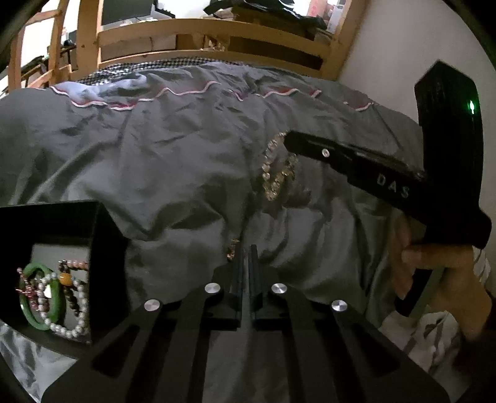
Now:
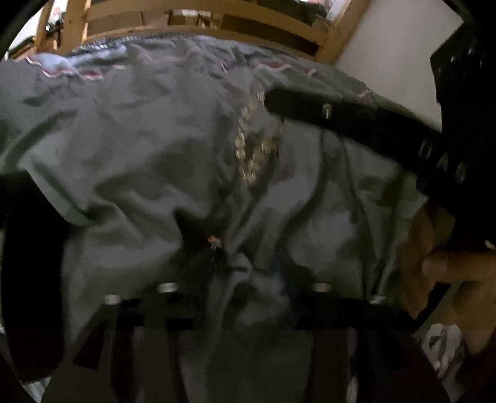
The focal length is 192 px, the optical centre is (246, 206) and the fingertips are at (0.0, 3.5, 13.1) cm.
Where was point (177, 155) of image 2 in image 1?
[214, 186]
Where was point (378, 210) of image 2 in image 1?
[372, 218]
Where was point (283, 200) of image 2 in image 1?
[297, 214]
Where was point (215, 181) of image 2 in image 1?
[245, 202]
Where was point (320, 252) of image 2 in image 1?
[326, 255]
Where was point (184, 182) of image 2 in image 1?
[221, 204]
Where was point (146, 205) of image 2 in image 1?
[191, 222]
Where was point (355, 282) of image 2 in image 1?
[354, 277]
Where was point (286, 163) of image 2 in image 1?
[300, 184]
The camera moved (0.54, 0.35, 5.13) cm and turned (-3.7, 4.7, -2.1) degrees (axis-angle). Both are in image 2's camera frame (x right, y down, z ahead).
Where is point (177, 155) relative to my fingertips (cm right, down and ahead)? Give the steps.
Same point in image 1: (214, 186)
Lens distortion: too large to triangulate
Depth by eye: about 13.0 cm
Right of the camera: about -5.0 cm
Down from the camera: about -3.7 cm
From the fingertips = (right, down, depth) - fingertips = (-5.0, -3.7, 13.0) - (0.0, 3.5, 13.1) = (-5.0, -7.2, -0.1) cm
Between the fingers? no
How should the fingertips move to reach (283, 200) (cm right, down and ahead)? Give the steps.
Same point in image 1: (297, 214)
Lens distortion: small
Corrected for the turn = (297, 214) rotated by (3.7, -4.7, 2.1) degrees = (280, 203)
Disparity in x = 280 - 283 = -3 px, too small to triangulate
Depth by eye: about 17.9 cm
Right of the camera = (x - centre x) * depth / focal length = (283 - 246) * 17.9 / 192 = 3.4 cm
Down from the camera = (y - centre y) * depth / focal length = (200 - 206) * 17.9 / 192 = -0.6 cm
From the fingertips = (right, down, depth) - fingertips = (3.4, -0.6, 17.9) - (0.0, 3.5, 13.1) = (3.4, -4.1, 4.8) cm
Between the fingers? no
